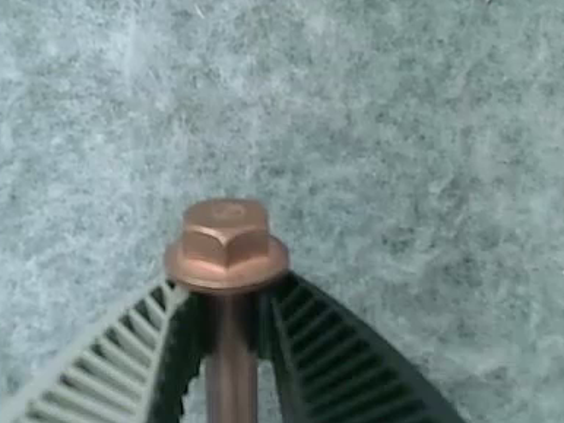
What's the camera's distance to the spot at (376, 374) in centimeters? No need to be exact. Write numbers in words. Answer: ten centimetres
What's the depth of the copper bolt @ (231, 337) in this frame in centimeters? No need to be exact. Write numbers in words. Answer: twelve centimetres
Depth of the spot at (177, 181) from the viewer in centimeters? No need to be exact. Write numbers in words. Answer: fifteen centimetres
What depth does the camera see the spot at (465, 10) at in centimeters? No need to be exact. Write numbers in words. Answer: seventeen centimetres
what is distance of the spot at (393, 234) to the camera
(in centimeters) No need to be exact. Write numbers in words. Answer: sixteen centimetres
